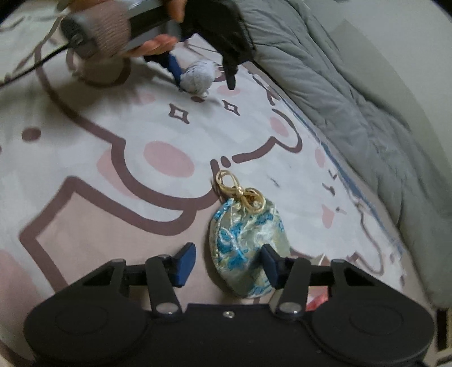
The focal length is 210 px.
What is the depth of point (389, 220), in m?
0.536
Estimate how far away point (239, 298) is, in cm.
16.2
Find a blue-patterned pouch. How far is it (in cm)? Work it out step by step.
Location: (247, 222)
Opposite edges: (242, 297), (256, 189)
Apparent span = sqrt((256 - 242)**2 + (297 - 189)**2) = 109 px
Real span ~ 9.3 cm
Distance from the camera = focal length * real span / apparent span = 210 * 9.3 / 109 = 17.9 cm
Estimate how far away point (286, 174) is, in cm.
29.2
